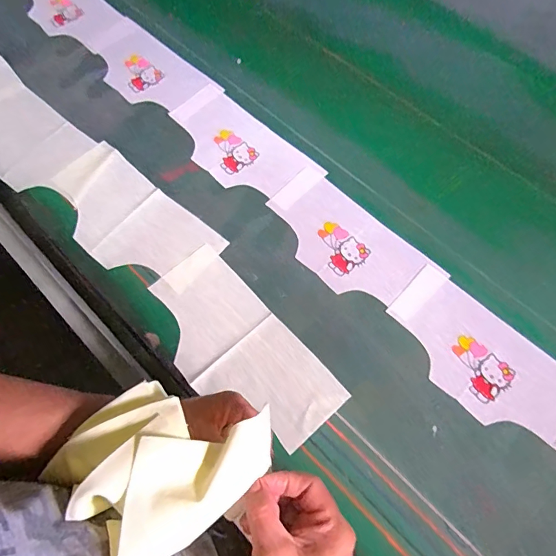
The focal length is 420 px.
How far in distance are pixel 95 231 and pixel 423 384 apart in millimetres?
537

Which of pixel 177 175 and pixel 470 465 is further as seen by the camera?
pixel 177 175

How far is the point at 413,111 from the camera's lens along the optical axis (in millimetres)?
858

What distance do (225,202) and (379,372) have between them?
13.72 inches

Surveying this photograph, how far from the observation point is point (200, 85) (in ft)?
2.536

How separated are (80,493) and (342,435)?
1.080 ft

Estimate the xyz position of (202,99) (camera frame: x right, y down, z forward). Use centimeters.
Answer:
(-13.8, -32.2, 76.6)

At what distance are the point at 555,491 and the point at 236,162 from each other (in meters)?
0.644

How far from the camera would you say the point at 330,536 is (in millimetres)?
315

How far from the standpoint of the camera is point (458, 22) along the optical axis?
2.775 ft

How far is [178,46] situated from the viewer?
115.9 cm

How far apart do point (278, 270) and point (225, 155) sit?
9.24 inches

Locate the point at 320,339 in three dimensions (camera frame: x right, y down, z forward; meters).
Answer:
(0.058, 0.086, 0.583)

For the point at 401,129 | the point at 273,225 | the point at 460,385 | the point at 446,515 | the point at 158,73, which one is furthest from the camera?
the point at 401,129

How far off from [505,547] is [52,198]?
0.791m

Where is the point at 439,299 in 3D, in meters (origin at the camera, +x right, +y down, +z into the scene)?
(0.231, 0.031, 0.612)

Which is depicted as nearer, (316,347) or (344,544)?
(344,544)

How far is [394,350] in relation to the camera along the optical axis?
22.83 inches

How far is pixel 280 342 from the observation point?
1.864ft

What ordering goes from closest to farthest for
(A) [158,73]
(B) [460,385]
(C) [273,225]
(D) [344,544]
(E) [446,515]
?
(D) [344,544], (E) [446,515], (B) [460,385], (C) [273,225], (A) [158,73]

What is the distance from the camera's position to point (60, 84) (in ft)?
2.559

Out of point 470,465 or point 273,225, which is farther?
point 273,225

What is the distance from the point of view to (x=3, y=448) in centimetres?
35.7
